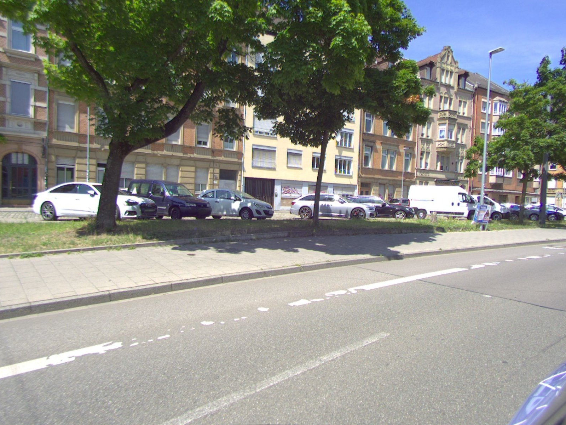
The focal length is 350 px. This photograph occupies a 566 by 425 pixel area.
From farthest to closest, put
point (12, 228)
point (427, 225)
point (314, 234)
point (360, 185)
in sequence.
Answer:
point (360, 185) → point (427, 225) → point (314, 234) → point (12, 228)

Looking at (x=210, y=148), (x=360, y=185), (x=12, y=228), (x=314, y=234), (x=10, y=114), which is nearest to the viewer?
(x=12, y=228)

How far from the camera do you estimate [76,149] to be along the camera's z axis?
887 inches

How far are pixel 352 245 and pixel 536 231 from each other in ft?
40.6

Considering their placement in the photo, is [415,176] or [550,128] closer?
[550,128]

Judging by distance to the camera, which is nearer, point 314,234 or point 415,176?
point 314,234

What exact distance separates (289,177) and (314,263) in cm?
2444

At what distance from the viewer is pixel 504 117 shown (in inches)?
792

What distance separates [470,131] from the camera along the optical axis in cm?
4684

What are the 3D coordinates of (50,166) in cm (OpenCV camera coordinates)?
(-1481, -280, 2176)

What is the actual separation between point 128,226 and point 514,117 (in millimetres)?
20548

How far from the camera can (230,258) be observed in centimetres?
786

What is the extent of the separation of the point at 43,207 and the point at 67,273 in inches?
347

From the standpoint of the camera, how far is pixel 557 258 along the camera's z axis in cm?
1041

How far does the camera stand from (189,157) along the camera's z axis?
26.7 m

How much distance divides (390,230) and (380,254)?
5.02 m

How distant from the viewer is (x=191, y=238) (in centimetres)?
938

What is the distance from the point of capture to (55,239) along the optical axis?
8.06 meters

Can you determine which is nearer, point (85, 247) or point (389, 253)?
point (85, 247)

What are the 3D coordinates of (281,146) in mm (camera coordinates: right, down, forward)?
(-114, -5744, 31537)

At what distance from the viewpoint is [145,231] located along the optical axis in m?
9.67

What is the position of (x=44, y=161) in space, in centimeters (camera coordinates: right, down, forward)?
(-1504, -311, 2153)

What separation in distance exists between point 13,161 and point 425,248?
23.5m
